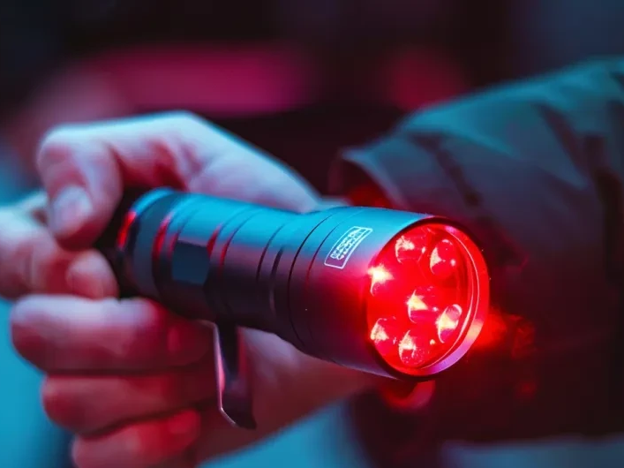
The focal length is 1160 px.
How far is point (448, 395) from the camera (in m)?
0.429
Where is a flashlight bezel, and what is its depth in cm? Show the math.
Pixel: (468, 313)
Edges: (417, 379), (461, 227)
Apparent size = √((461 − 417)² + (379 − 227)²) = 158 px
Physical size ≈ 4.4 cm
Depth = focal length × physical size / apparent size = 1160 × 4.4 / 158 = 32.3 cm
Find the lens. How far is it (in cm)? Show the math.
Pixel: (426, 298)
Edges: (409, 373), (443, 224)
Apparent size = √((443 − 409)² + (373 − 224)²) = 153 px
Physical size ≈ 4.2 cm
Depth = focal length × physical size / apparent size = 1160 × 4.2 / 153 = 31.8 cm
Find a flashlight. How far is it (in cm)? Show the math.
Pixel: (305, 281)
Edges: (102, 249), (487, 308)
Apparent size = √((487 − 102)² + (308 − 249)²) = 389 px
Physical size ≈ 10.9 cm
Depth = focal length × physical size / apparent size = 1160 × 10.9 / 389 = 32.5 cm
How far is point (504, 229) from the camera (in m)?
0.416
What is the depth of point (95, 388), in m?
0.435
